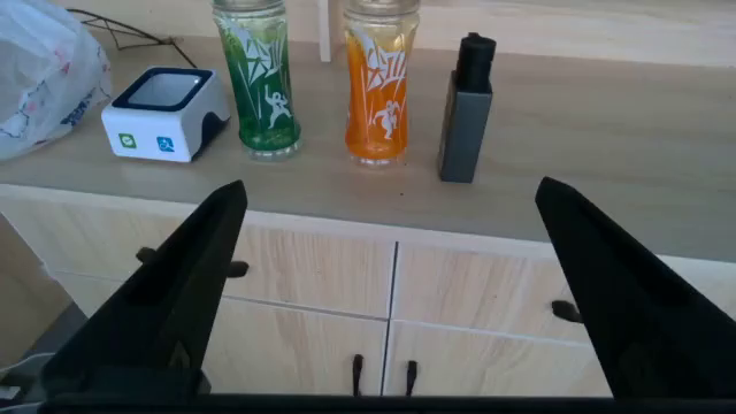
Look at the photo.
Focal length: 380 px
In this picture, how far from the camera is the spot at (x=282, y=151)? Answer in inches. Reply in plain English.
Measured from the camera, the spot at (x=282, y=151) is 16.6 in away.

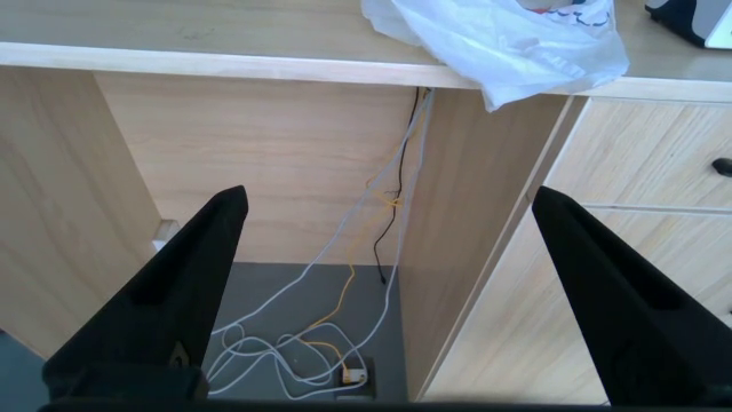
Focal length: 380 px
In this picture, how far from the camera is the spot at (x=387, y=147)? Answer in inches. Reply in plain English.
Measured from the camera, the spot at (x=387, y=147) is 39.7 in away.

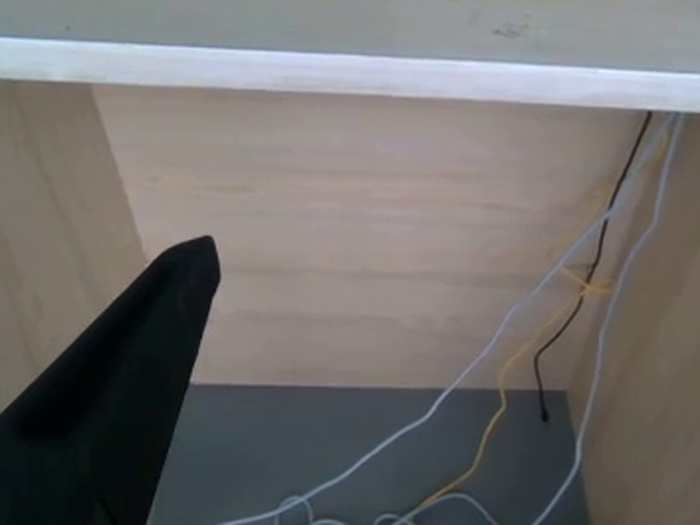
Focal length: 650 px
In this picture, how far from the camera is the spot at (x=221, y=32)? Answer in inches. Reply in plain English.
Measured from the camera, the spot at (x=221, y=32) is 12.7 in away.

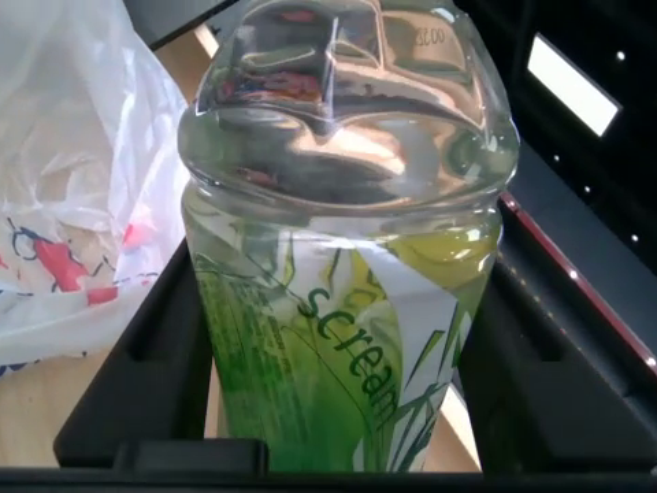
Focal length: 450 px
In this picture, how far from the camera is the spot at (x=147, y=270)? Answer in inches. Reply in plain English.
Measured from the camera, the spot at (x=147, y=270) is 11.3 in away.

